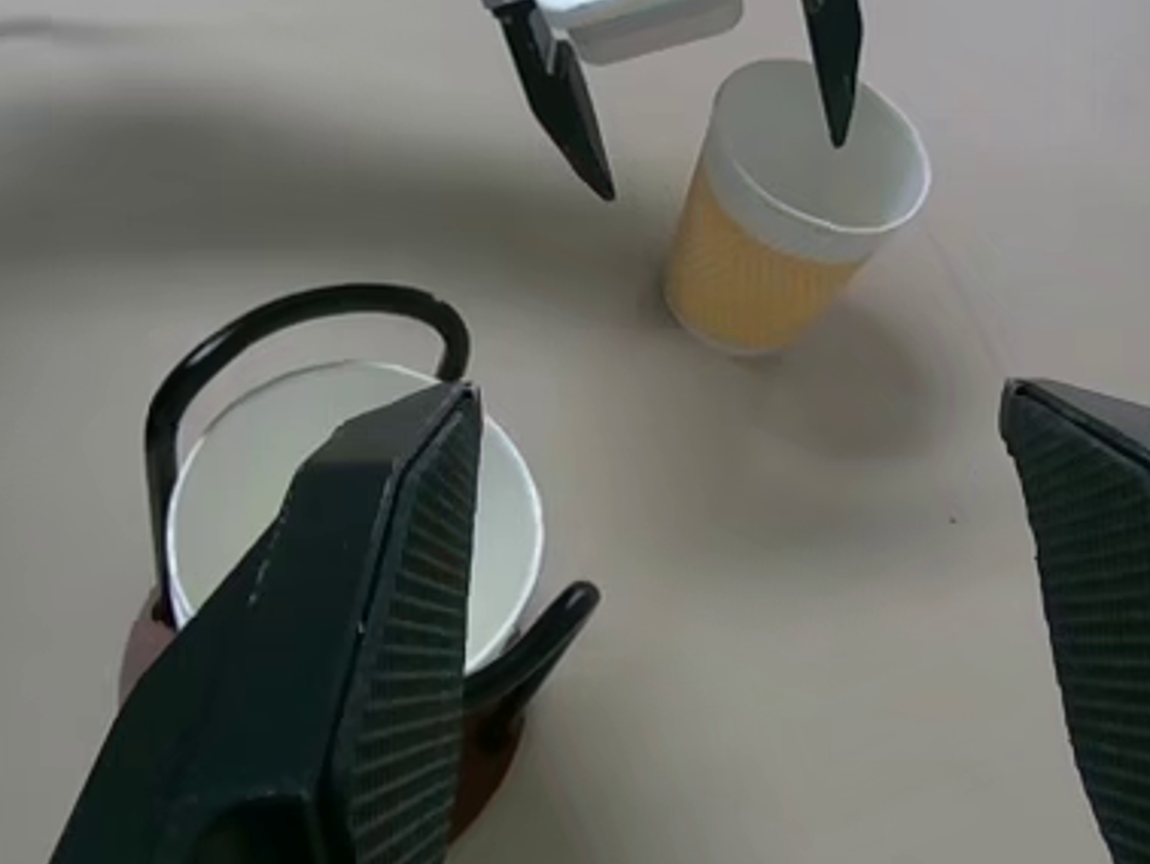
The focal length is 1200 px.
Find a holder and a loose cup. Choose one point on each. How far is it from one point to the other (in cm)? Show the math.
Holder: at (241, 488), depth ≈ 25.4 cm
Loose cup: at (783, 220), depth ≈ 35.1 cm
Difference in the image plane ≈ 14.2 cm
Depth difference = 35.1 − 25.4 = 9.7 cm
Distance = √(difference in the image plane² + depth difference²) = √(14.2² + 9.7²) = 17.2 cm
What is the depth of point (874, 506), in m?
0.39
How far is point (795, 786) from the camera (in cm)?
33.3
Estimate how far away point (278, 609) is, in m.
0.07
